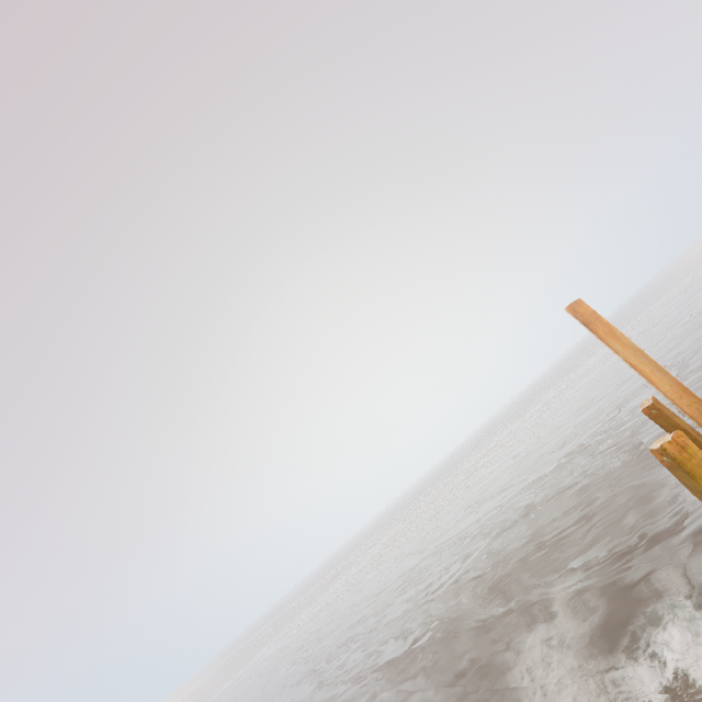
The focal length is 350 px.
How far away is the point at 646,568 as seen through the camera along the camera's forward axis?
9.50 m

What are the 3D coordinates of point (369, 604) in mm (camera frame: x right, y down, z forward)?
(1658, 23263, 32156)

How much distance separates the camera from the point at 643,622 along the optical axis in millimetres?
8070

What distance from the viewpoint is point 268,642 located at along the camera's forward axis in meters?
77.4

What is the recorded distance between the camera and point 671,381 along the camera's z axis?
5734 mm

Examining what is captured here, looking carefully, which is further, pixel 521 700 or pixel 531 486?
pixel 531 486

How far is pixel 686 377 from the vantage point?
20781 mm

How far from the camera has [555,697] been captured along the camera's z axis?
810cm

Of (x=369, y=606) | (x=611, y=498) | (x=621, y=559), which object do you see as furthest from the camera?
(x=369, y=606)

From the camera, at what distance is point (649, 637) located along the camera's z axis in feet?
24.9

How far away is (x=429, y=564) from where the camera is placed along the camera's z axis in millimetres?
28344

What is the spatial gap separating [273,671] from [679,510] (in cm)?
4624

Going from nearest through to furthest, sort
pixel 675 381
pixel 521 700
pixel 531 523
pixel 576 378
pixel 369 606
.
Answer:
1. pixel 675 381
2. pixel 521 700
3. pixel 531 523
4. pixel 369 606
5. pixel 576 378

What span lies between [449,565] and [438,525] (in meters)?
19.1

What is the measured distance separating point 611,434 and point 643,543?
45.2 feet

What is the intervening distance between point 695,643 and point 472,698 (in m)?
6.50

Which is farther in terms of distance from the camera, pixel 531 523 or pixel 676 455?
pixel 531 523

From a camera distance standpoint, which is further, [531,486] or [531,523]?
[531,486]

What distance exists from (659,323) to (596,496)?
49219 millimetres

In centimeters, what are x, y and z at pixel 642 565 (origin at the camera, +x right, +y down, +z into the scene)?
(808, 595, 973)

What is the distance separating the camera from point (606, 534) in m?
12.5

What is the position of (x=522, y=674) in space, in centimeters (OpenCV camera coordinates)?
(467, 879, 955)

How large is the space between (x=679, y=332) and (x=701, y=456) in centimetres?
3922
